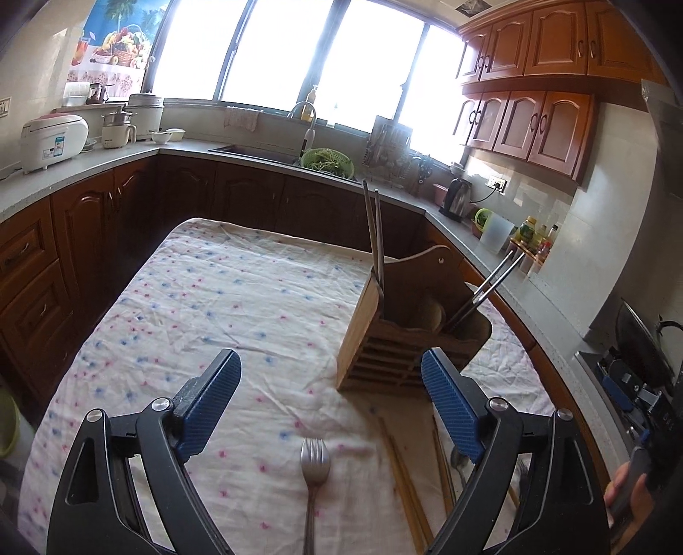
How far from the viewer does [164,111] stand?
1355 millimetres

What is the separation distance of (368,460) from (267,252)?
1.365ft

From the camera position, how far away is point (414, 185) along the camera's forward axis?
1.562 meters

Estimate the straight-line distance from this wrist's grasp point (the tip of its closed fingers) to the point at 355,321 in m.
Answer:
0.173

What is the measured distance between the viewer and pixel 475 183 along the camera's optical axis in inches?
65.49

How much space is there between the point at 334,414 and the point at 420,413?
0.117 m

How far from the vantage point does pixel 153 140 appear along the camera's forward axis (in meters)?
1.125

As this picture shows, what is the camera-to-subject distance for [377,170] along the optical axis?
1535 millimetres

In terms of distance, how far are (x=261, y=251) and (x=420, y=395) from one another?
39.2cm

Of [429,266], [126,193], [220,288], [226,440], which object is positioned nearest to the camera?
[226,440]

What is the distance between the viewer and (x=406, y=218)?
1.289m

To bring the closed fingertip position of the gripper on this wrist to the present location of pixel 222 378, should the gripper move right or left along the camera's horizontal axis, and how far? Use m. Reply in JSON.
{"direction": "left", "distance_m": 0.041}

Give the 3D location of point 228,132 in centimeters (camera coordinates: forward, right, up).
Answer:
(147.5, -67.2, 98.7)

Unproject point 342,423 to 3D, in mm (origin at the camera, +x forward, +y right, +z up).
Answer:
(259, 16, -158)

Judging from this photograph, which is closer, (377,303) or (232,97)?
(377,303)

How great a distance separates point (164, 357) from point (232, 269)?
0.219 metres

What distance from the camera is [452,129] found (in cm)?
153.1

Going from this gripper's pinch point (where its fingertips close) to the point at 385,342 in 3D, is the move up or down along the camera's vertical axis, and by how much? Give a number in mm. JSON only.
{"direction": "down", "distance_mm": 28}

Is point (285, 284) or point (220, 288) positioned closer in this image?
point (220, 288)

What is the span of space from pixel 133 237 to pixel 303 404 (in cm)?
127.9

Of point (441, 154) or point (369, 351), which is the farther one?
point (441, 154)

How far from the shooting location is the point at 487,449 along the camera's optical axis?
0.165ft

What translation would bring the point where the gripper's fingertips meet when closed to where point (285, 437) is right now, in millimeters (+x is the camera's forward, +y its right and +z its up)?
(97, -42, -122)

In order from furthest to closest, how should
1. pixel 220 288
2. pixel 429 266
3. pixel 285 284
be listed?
pixel 285 284 → pixel 220 288 → pixel 429 266

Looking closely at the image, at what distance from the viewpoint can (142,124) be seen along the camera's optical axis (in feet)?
3.450

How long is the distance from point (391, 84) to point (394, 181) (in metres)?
0.809

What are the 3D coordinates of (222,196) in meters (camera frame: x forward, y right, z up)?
(1.191, -0.526, 0.415)
